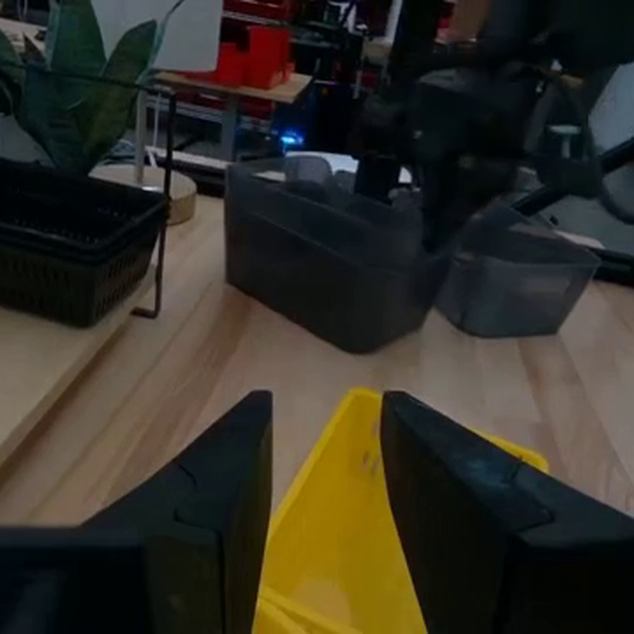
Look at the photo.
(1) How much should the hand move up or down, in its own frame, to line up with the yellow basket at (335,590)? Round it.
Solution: down 17 centimetres
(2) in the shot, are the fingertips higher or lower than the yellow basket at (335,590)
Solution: higher
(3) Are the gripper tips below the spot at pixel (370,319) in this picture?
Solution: yes
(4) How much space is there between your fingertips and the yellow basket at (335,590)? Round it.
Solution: about 21 centimetres
